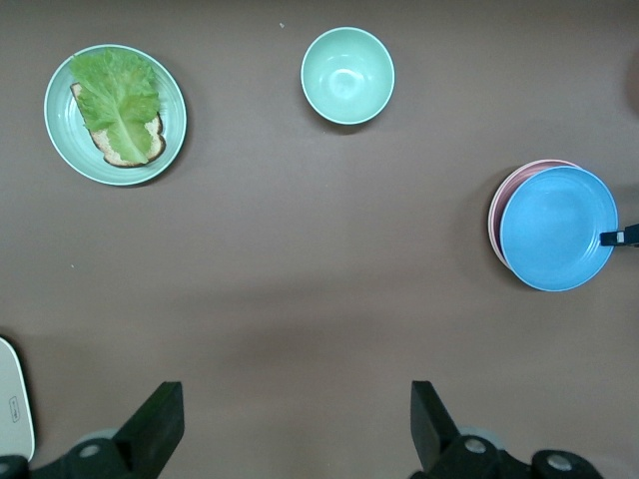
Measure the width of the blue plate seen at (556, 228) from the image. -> 7.9 inches.
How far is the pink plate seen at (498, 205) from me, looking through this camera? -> 24.6 inches.
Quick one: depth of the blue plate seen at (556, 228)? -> 25.3 inches.
